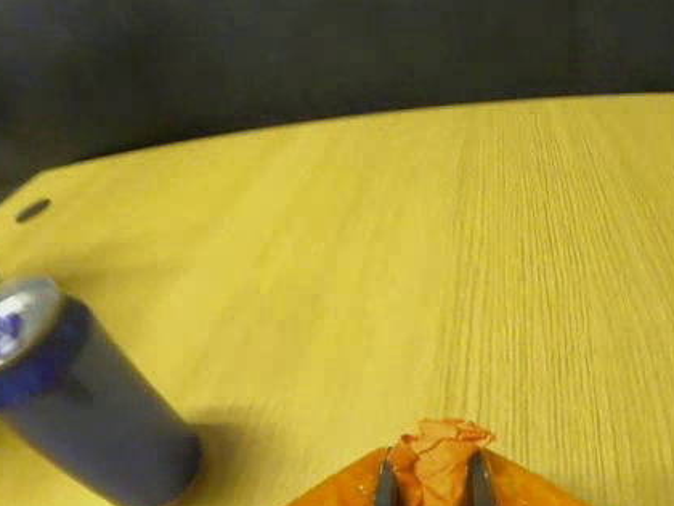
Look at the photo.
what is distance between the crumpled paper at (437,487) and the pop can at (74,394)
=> ~139 mm
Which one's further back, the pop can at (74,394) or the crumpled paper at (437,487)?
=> the pop can
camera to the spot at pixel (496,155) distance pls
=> ~473 mm
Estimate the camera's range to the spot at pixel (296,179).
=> ~533 mm
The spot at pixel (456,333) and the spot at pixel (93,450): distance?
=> ~201 mm
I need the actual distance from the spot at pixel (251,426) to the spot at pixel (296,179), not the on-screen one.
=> ~327 mm
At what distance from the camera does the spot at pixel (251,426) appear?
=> ~266 mm
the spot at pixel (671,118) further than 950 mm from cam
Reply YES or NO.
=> NO
